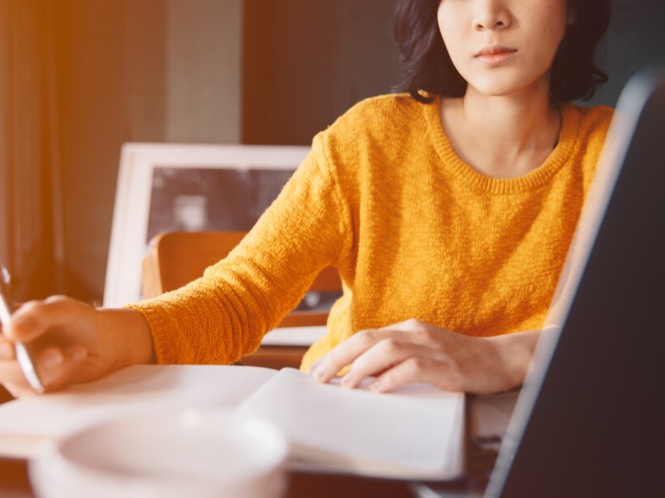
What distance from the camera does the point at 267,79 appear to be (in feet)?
9.51

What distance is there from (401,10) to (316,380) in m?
0.78

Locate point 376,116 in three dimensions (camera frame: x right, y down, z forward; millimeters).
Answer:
(68, -203, 1187)

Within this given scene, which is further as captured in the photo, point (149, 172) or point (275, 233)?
point (149, 172)

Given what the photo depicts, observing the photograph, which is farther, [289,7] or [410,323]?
[289,7]

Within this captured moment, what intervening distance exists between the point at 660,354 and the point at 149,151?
240cm

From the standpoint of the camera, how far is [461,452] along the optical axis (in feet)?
1.60

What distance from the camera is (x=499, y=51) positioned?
3.46ft

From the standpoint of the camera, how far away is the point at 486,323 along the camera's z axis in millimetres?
1151

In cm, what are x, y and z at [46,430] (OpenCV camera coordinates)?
(-18, 12, 50)

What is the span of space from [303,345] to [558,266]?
3.98 ft

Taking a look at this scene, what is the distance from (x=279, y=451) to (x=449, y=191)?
89 centimetres

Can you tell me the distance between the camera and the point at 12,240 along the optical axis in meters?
2.32

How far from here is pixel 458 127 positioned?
47.6 inches

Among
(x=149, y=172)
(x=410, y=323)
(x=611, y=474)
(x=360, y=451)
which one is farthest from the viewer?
(x=149, y=172)

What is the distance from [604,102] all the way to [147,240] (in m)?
1.60

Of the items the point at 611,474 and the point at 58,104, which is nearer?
the point at 611,474

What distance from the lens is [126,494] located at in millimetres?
273

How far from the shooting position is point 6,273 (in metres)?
0.61

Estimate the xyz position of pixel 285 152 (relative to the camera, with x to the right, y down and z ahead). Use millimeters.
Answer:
(-154, -314, 2527)

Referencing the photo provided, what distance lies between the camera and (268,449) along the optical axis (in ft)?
1.03

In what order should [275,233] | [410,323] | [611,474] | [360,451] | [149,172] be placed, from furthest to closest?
[149,172], [275,233], [410,323], [360,451], [611,474]

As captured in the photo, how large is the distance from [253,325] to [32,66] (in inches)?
79.4
